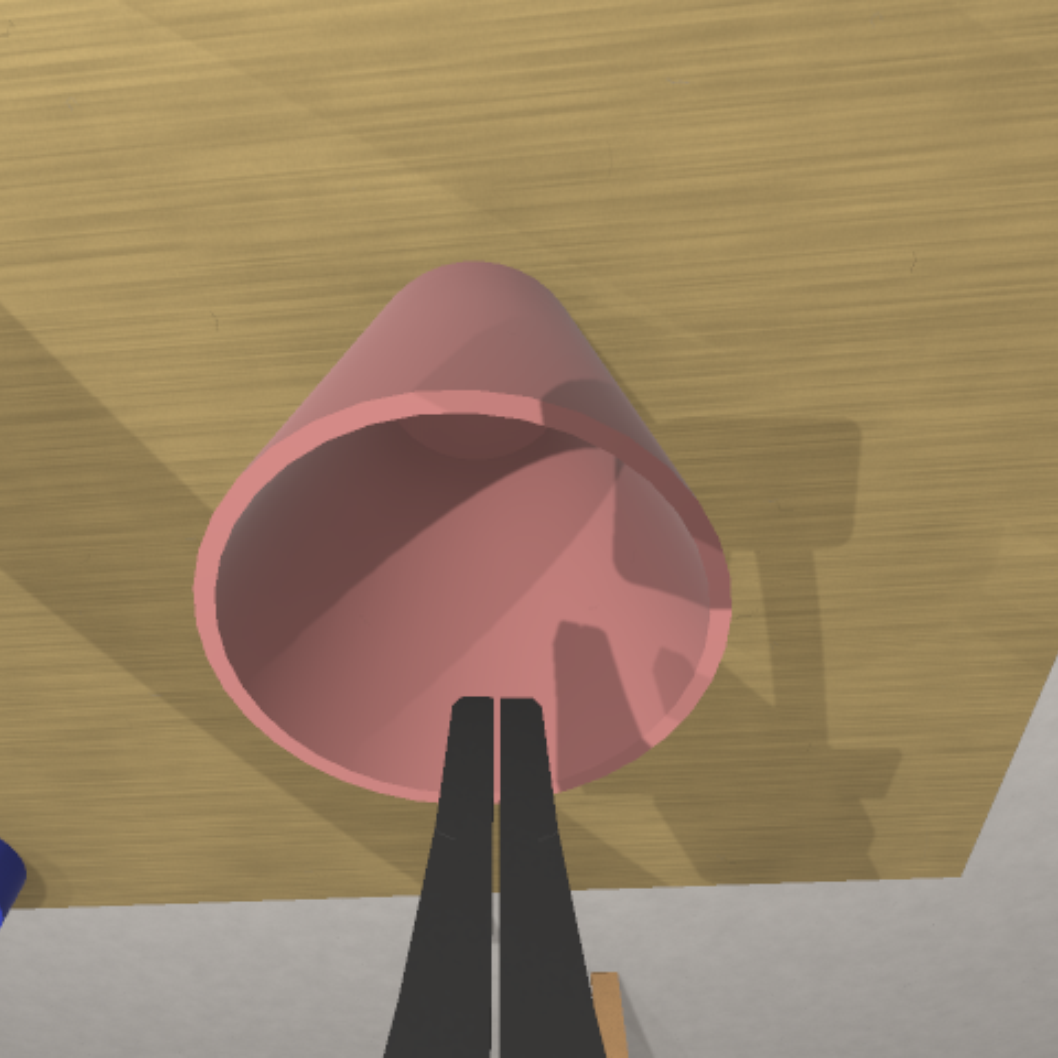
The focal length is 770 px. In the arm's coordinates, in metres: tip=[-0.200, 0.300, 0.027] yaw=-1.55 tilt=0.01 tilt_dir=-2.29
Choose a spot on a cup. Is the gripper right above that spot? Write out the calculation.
Cup: at (463, 549)
Where the gripper would land: (495, 358)
Gap right in the image ≈ -0.007 m
Gap up in the image ≈ -0.032 m
Image right, in the arm's axes = (cos(yaw), sin(yaw)) = (cos(-1.55), sin(-1.55)) = (0.021, -1.000)
Image up, in the arm's axes = (-sin(yaw), cos(yaw)) = (1.000, 0.021)
Move = gap right × image right + gap up × image up = -0.007 × (0.021, -1.000) + (-0.032) × (1.000, 0.021) = (-0.032, 0.006) m
Target = tip + move = (-0.200, 0.300) + (-0.032, 0.006) = (-0.232, 0.306) m
Length of the move = √((-0.032)² + 0.006²) = 0.033 m
Lined up (within 0.02 m)? 0.033 ≥ 0.02, so no
